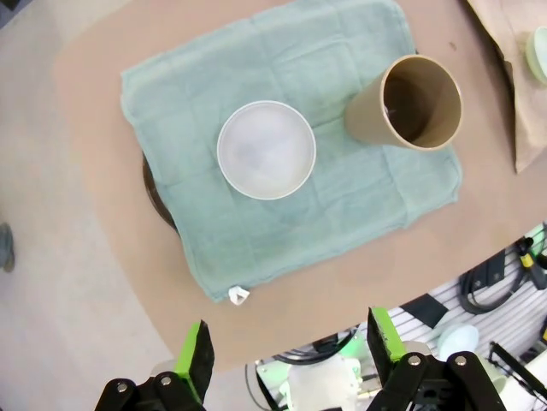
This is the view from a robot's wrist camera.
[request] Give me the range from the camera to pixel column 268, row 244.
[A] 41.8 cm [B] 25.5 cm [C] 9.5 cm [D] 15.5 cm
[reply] A
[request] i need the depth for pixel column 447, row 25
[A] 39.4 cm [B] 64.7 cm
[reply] A
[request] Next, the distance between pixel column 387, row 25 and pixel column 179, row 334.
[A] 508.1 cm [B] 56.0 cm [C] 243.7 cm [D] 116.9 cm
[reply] B
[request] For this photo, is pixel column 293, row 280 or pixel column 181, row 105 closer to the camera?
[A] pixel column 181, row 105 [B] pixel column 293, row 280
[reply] A
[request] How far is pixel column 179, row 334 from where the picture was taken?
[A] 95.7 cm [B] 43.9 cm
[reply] B
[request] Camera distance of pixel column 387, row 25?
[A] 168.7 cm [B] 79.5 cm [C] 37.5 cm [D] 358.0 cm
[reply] C
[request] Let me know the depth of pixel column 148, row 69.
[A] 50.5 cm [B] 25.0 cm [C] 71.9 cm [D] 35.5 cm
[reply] D
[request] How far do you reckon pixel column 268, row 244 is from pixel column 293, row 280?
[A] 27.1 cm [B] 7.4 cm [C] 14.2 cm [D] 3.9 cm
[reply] B
